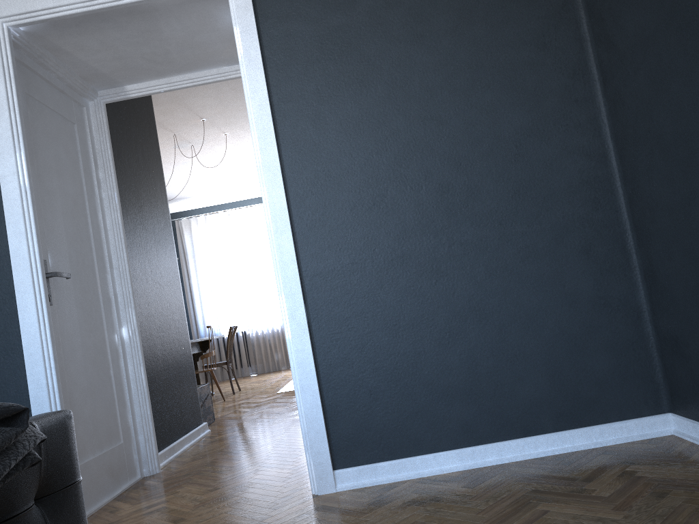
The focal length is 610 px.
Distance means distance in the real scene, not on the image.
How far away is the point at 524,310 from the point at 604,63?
1044 millimetres

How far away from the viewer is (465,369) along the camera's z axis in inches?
96.3

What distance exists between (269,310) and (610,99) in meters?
8.04

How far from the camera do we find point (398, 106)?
2532mm

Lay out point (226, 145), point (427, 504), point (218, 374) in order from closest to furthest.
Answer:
1. point (427, 504)
2. point (226, 145)
3. point (218, 374)

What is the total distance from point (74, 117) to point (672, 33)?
2911 millimetres

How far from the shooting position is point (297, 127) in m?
2.54

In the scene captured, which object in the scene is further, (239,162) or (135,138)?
(239,162)

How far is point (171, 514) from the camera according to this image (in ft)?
8.25

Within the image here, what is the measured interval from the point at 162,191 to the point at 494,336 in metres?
3.07

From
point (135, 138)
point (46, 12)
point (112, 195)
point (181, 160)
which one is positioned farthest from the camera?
point (181, 160)

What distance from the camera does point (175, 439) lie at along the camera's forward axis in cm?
394

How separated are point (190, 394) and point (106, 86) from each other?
2.17 m

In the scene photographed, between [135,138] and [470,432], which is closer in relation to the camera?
[470,432]

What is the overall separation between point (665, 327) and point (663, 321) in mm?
29

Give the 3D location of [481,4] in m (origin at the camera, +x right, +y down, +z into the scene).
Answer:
(0.56, -1.13, 2.55)

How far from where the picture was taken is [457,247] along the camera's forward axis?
2.48 m

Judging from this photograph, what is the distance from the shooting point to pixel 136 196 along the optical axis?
4010 mm

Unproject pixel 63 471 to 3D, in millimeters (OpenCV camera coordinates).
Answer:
(-763, 533, 1613)

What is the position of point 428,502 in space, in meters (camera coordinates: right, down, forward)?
(0.27, 0.80, 2.09)

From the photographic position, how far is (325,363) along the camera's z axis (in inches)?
97.2

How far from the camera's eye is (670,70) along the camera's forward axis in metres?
1.97
